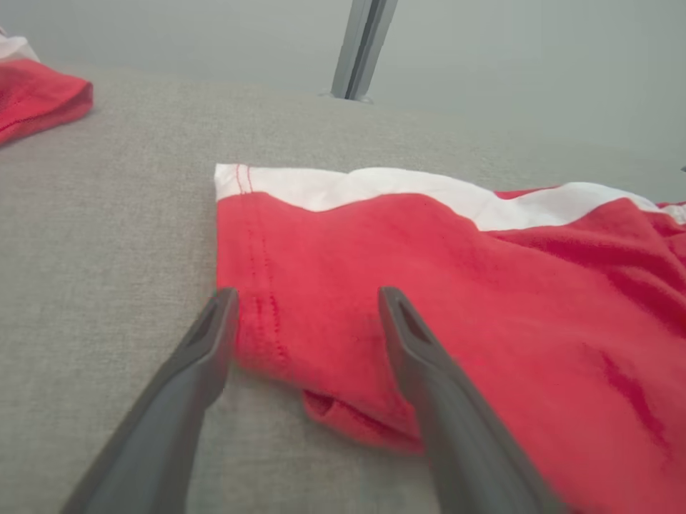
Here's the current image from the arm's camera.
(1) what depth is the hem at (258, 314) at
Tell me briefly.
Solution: Estimated at 12 centimeters.
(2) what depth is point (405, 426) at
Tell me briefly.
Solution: Estimated at 11 centimeters.
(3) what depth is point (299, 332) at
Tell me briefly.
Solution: Estimated at 12 centimeters.
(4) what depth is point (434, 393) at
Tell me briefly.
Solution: Estimated at 7 centimeters.
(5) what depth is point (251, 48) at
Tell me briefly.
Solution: Estimated at 52 centimeters.
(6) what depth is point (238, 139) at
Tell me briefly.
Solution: Estimated at 22 centimeters.
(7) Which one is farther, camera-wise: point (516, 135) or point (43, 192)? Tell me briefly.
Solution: point (516, 135)
